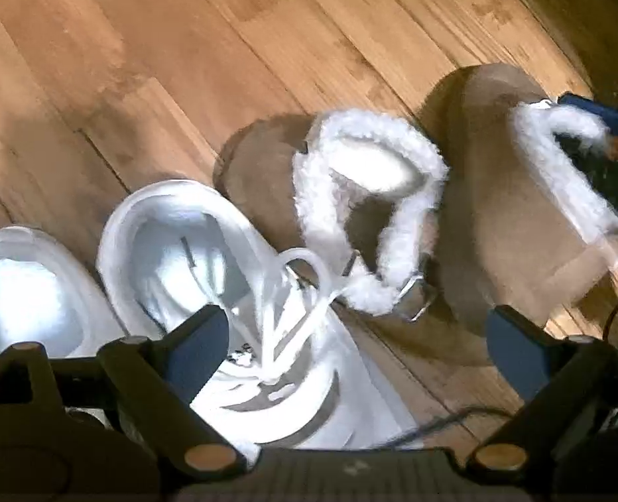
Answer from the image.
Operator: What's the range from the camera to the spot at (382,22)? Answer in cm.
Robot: 37.7 centimeters.
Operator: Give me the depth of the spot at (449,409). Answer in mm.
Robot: 346 millimeters.
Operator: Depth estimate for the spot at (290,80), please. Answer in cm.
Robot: 34.8 centimeters.
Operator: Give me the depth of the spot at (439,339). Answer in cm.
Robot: 33.7 centimeters.
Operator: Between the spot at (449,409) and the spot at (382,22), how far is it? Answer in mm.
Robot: 314 millimeters.
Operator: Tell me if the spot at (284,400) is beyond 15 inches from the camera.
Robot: No.
